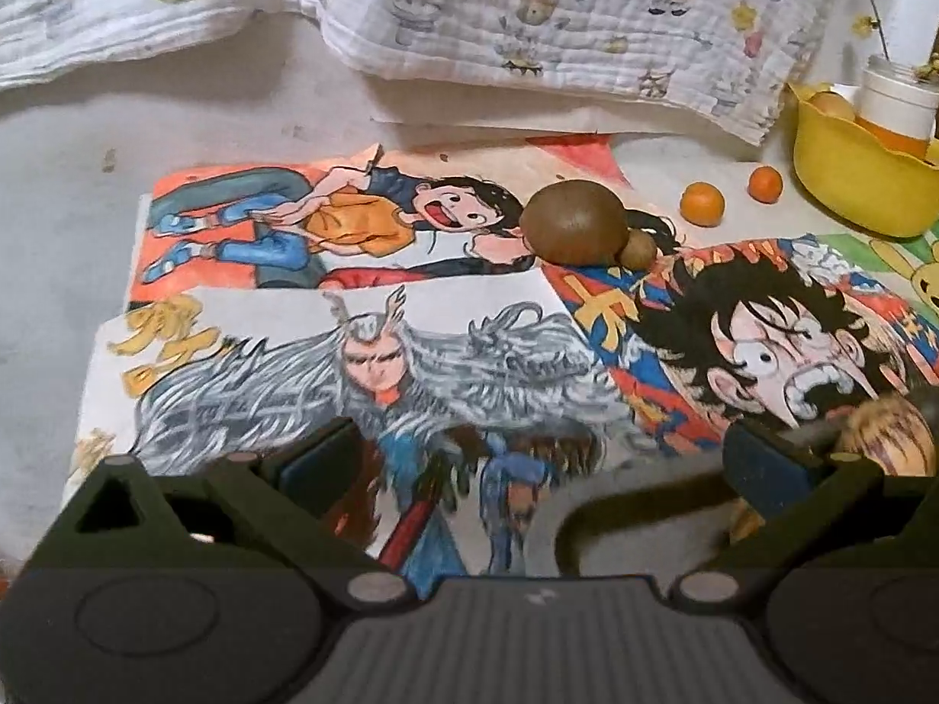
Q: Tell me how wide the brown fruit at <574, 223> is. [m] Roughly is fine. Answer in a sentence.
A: The true width of the brown fruit at <574, 223> is 0.07 m.
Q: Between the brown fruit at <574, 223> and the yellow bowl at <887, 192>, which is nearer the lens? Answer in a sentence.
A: In the comparison between the yellow bowl at <887, 192> and the brown fruit at <574, 223>, the closer to the camera is the brown fruit.
